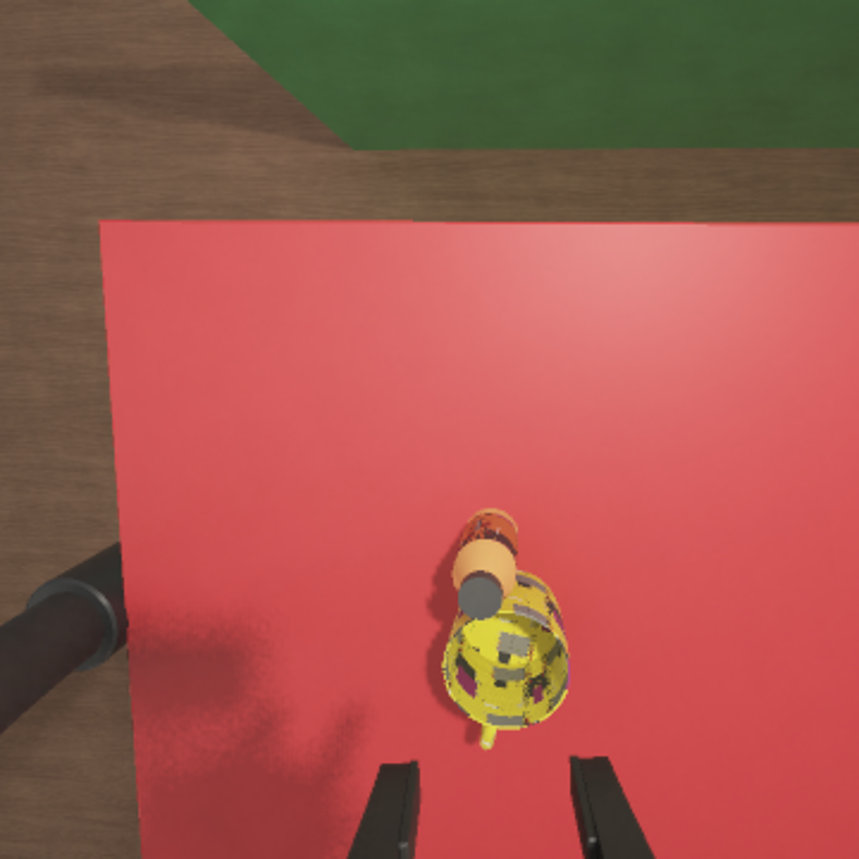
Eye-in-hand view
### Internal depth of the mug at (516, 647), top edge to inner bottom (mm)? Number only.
90

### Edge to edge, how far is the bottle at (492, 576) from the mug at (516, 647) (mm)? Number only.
6

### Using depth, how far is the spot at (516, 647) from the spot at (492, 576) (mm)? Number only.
169

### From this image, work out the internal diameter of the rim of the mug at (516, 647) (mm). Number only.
91

